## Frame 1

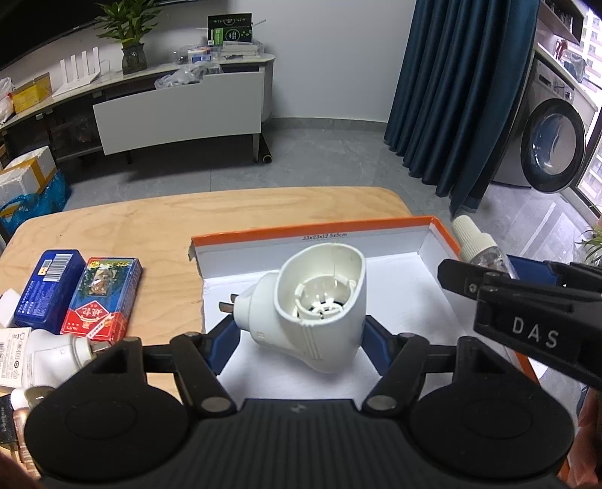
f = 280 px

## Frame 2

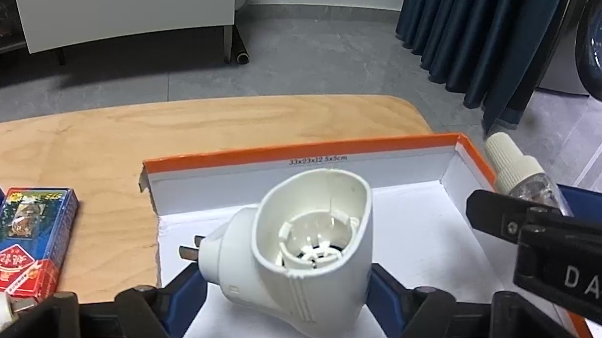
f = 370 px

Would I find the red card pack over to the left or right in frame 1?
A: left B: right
A

